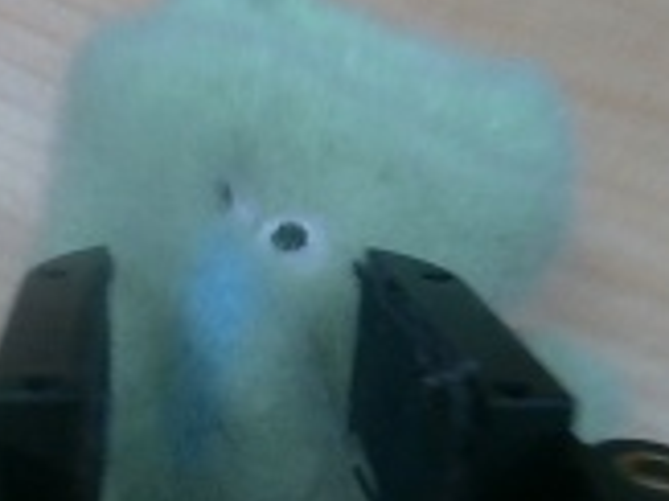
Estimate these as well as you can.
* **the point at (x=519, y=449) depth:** 73 mm
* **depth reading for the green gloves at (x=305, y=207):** 98 mm
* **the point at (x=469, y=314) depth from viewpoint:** 84 mm
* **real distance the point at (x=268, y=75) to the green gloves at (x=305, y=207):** 15 mm
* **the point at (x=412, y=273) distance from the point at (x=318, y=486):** 23 mm
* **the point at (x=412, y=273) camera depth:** 91 mm
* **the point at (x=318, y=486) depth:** 89 mm
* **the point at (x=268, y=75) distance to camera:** 100 mm
